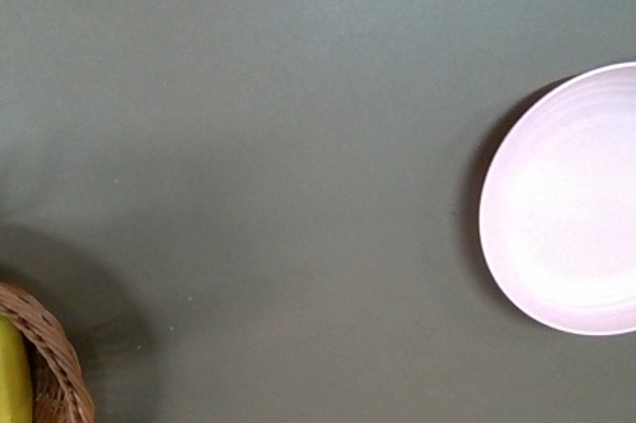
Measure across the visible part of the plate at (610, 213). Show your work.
True size ≈ 19.7 cm
Edge pixels: (610, 65), (610, 334)
Size in pixels = 334 − 65 = 269 px
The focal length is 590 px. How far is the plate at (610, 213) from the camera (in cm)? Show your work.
Depth = focal length × true size / size in pixels = 590 × 19.7 / 269 = 43.2 cm
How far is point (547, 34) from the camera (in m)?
0.400
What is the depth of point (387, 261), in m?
0.445
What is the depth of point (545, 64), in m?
0.405
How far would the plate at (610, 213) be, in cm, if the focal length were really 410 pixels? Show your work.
Depth = focal length × true size / size in pixels = 410 × 19.7 / 269 = 30.0 cm
